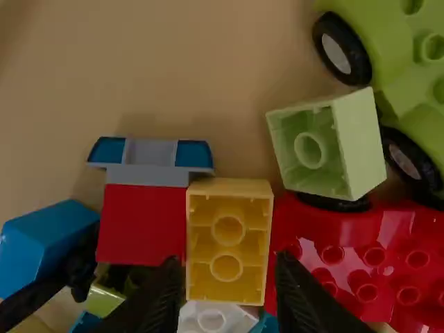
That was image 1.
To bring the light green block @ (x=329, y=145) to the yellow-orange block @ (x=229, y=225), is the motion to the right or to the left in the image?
left
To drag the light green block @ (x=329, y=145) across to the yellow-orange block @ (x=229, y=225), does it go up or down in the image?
down
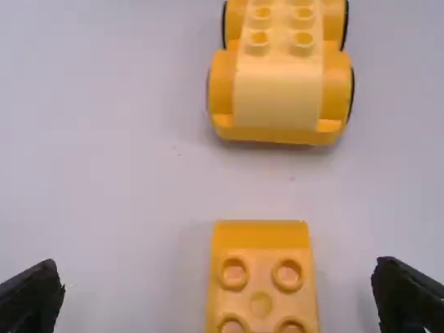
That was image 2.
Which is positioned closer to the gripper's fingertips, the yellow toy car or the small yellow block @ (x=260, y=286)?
the small yellow block
